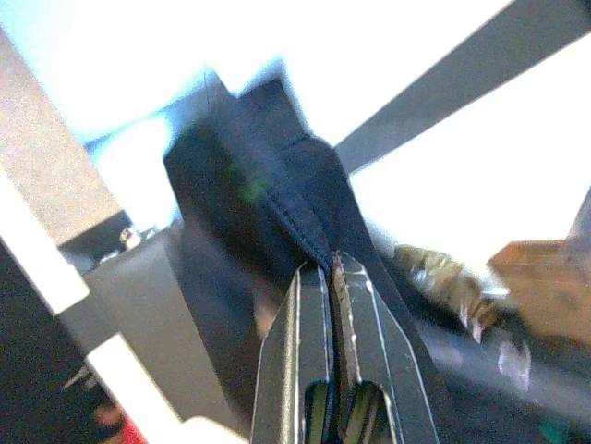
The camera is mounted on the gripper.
Question: Could you estimate how much farther the spot at pixel x=300, y=263 is from the camera than the spot at pixel x=271, y=348?
Answer: The front-to-back separation from the spot at pixel x=271, y=348 back to the spot at pixel x=300, y=263 is 2.0 cm.

Question: What's the z-distance of the spot at pixel x=351, y=321 from the camera?
Answer: The spot at pixel x=351, y=321 appears at a camera distance of 7.5 cm.

Question: How far from the camera would you say the spot at pixel x=323, y=314 is?
Answer: The image puts the spot at pixel x=323, y=314 at a depth of 7.8 cm.

Question: The spot at pixel x=307, y=324 — depth?
Answer: The z-distance from the camera to the spot at pixel x=307, y=324 is 7.7 cm.

Question: camera to the spot at pixel x=369, y=352 distance pls
Answer: The spot at pixel x=369, y=352 sits 7.0 cm from the camera.

Question: Report the depth value at the spot at pixel x=259, y=377.
Answer: Looking through the camera, the spot at pixel x=259, y=377 is about 7.5 cm away.

Question: Taking depth into account, what's the distance between the spot at pixel x=351, y=321 and the spot at pixel x=323, y=314?
Answer: The segment joining the spot at pixel x=351, y=321 and the spot at pixel x=323, y=314 has a length of 0.6 cm.

